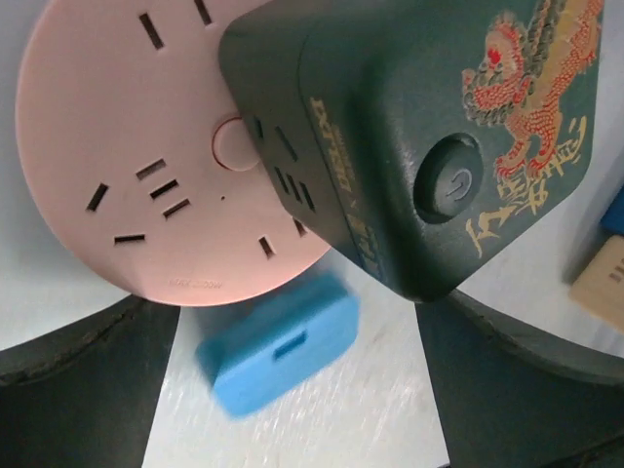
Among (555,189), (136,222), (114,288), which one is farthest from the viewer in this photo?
(114,288)

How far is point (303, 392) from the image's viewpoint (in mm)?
218

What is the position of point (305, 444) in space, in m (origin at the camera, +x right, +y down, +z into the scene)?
(-0.004, 0.121, 0.239)

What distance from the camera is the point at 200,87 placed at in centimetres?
11.0

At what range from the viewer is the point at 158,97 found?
0.347 feet

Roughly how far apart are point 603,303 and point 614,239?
0.156 ft

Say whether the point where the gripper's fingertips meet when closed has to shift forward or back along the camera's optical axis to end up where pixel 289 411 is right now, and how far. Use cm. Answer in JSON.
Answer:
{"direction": "forward", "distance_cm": 7.0}

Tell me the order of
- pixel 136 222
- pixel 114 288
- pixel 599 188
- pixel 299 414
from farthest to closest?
pixel 599 188 > pixel 299 414 > pixel 114 288 > pixel 136 222

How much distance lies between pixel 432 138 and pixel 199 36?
0.069m

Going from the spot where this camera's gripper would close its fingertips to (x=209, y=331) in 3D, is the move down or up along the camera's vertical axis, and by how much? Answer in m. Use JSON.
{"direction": "down", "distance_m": 0.022}

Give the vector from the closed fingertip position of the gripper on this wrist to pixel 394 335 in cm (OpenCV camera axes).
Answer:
(5.2, 4.0, 8.9)

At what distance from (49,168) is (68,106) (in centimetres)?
1.6

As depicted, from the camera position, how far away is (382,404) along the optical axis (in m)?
0.264

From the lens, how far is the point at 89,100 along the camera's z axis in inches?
3.91

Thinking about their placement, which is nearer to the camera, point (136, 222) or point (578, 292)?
point (136, 222)

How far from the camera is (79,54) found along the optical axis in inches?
3.74

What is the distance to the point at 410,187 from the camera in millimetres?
71

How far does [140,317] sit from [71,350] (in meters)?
0.032

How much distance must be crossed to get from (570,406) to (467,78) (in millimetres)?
54

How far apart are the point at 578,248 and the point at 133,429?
1.061ft

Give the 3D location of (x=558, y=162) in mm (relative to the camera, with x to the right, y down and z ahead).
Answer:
(51, -15, 88)

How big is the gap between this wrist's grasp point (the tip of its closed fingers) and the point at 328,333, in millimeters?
30

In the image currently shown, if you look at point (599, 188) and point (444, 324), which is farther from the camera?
point (599, 188)

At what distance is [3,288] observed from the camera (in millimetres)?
123

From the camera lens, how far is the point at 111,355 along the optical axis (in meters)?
0.095

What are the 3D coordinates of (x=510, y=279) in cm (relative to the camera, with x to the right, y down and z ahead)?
(13.2, 3.0, 28.0)

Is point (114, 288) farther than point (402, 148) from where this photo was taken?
Yes
